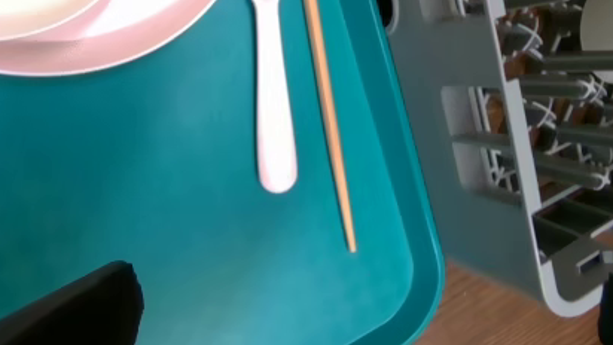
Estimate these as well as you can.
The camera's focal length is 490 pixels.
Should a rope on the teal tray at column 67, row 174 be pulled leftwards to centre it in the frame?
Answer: no
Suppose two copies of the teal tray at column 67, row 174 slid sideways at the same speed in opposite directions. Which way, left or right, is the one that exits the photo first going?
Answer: left
